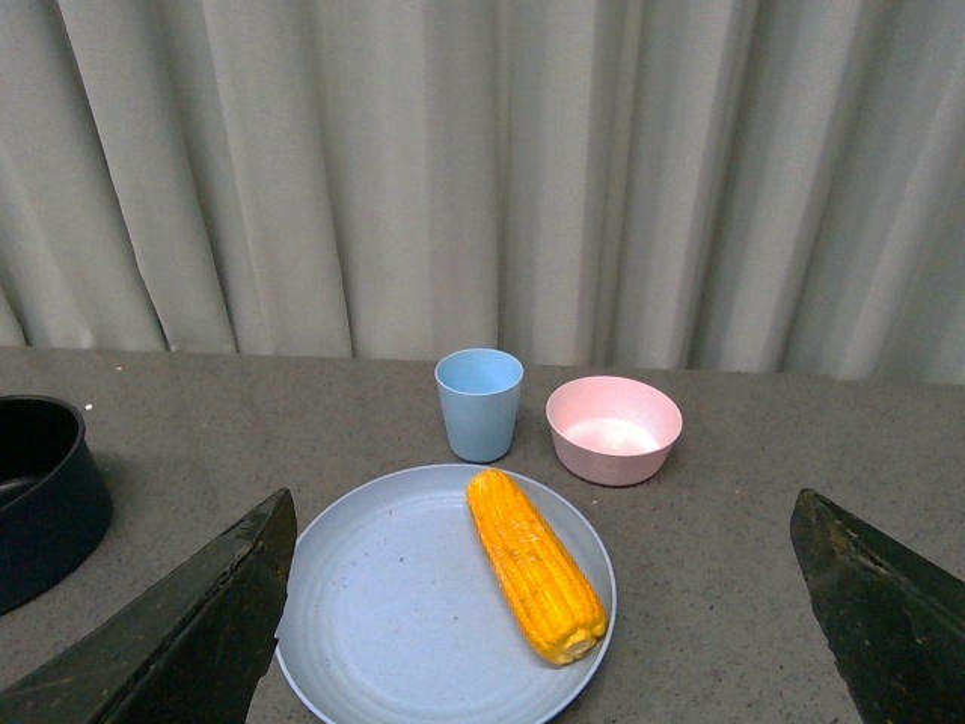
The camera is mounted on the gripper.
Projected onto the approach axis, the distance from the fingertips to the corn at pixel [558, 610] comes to 162 mm.
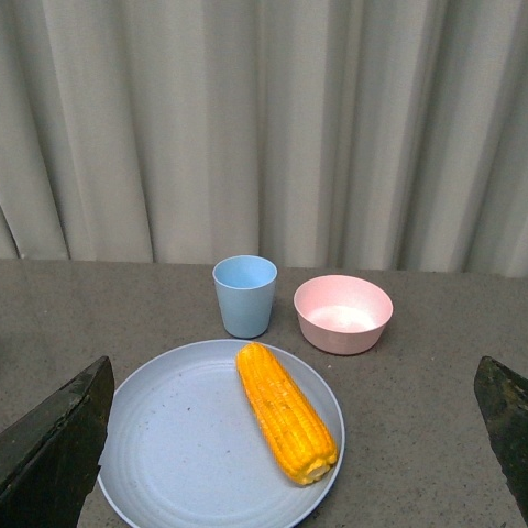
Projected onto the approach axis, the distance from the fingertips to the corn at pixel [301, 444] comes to 163 mm.
